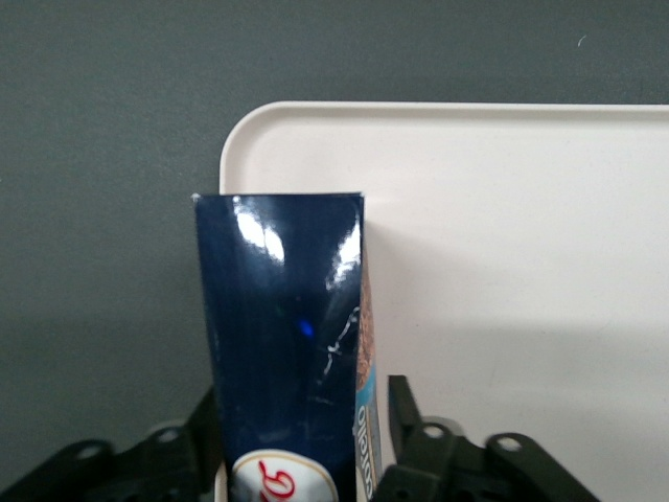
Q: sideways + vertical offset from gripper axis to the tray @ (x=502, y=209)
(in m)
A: right: 0.10 meters; up: 0.07 meters
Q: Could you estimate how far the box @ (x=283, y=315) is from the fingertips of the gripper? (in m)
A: 0.06 meters
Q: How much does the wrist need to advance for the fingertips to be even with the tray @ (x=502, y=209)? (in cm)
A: 5 centimeters
